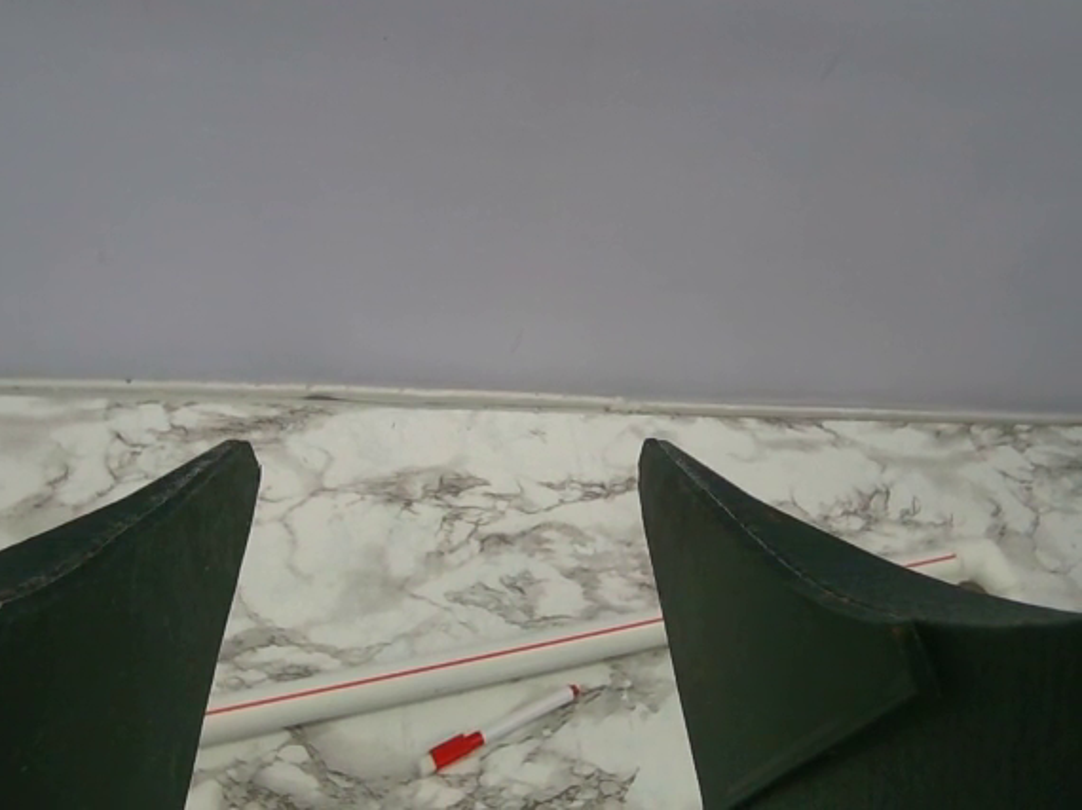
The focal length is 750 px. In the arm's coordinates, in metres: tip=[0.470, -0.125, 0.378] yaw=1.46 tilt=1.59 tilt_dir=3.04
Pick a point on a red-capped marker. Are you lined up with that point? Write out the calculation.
Red-capped marker: at (464, 744)
Spot straight below the gripper: below the picture
Error right in the picture ≈ 0.052 m
Error up in the picture ≈ 0.037 m
Picture right, in the arm's axes = (cos(yaw), sin(yaw)) = (cos(1.46), sin(1.46)) = (0.111, 0.994)
Picture up, in the arm's axes = (-sin(yaw), cos(yaw)) = (-0.994, 0.111)
Move = error right × picture right + error up × picture up = 0.052 × (0.111, 0.994) + 0.037 × (-0.994, 0.111) = (-0.031, 0.056) m
Goal = tip + move = (0.470, -0.125) + (-0.031, 0.056) = (0.439, -0.069) m
Distance to move = √((-0.031)² + 0.056²) = 0.064 m
Lined up (within 0.02 m)? 0.064 ≥ 0.02, so no
